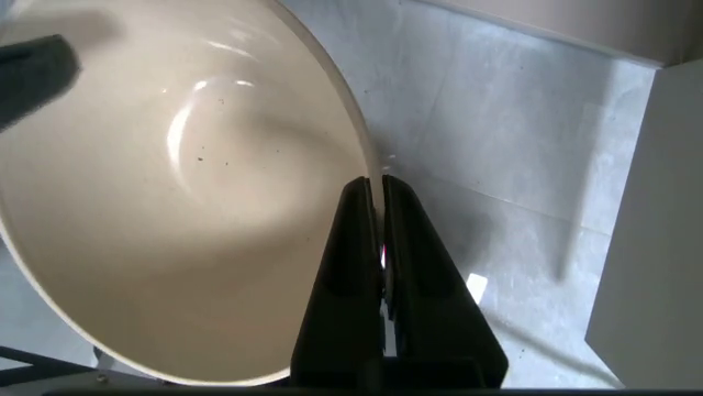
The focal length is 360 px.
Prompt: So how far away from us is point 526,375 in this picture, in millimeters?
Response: 684

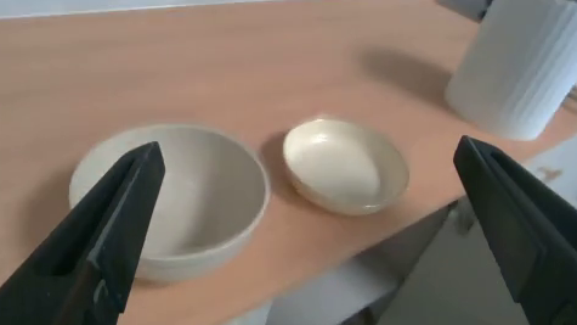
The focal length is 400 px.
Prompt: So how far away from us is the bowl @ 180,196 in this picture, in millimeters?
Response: 365

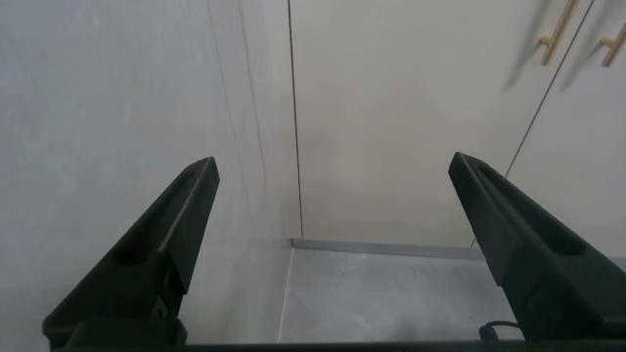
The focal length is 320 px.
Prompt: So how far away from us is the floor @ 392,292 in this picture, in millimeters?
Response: 767

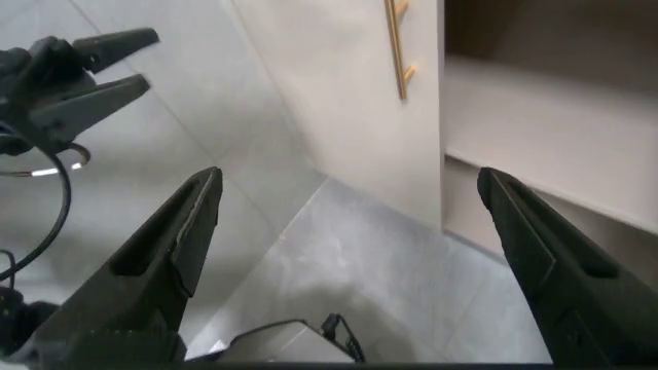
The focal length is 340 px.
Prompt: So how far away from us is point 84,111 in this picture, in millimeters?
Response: 268

